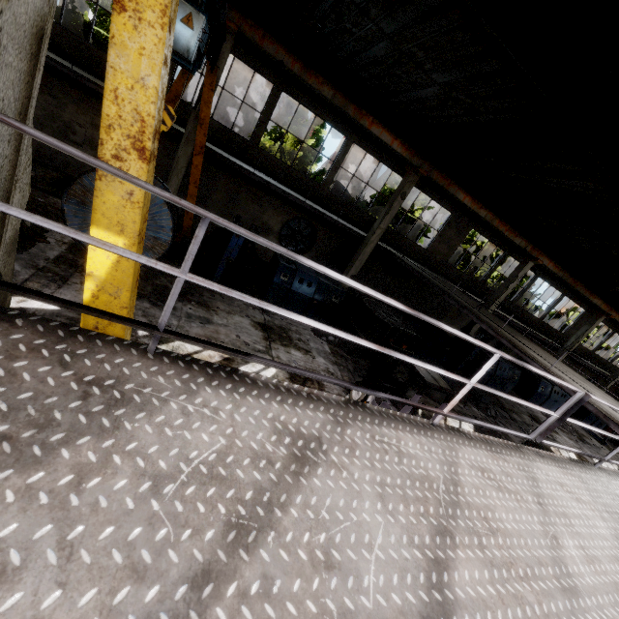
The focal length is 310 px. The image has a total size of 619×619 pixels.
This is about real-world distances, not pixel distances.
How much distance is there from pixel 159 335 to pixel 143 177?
1650mm

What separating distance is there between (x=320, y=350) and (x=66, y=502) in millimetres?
11010

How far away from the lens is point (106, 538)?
0.76 metres

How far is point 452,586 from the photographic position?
1.15 m

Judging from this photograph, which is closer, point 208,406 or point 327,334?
point 208,406

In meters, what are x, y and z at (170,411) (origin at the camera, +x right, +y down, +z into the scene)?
(-0.52, 0.38, 1.16)

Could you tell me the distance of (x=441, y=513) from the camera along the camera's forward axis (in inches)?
57.1

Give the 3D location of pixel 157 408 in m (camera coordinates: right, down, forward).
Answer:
(-0.56, 0.36, 1.14)

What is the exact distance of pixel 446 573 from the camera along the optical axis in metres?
1.18

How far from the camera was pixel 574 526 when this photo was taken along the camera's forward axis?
6.50 ft

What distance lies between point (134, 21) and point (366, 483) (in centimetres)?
309

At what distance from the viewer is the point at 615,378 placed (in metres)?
27.7

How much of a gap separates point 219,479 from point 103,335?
774mm

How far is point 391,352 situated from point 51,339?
4.96 ft

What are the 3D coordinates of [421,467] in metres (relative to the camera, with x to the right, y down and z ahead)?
(0.60, 0.85, 1.67)

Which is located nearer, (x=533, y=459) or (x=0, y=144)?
(x=0, y=144)

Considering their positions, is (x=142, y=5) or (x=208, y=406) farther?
(x=142, y=5)

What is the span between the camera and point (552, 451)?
15.6 meters

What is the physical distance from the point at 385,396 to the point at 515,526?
0.94 metres

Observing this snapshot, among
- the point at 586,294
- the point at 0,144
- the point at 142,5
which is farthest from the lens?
the point at 586,294

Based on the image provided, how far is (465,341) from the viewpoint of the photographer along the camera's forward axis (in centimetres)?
1800

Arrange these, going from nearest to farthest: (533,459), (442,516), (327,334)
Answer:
(442,516), (533,459), (327,334)

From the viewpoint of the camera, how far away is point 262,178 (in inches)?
519
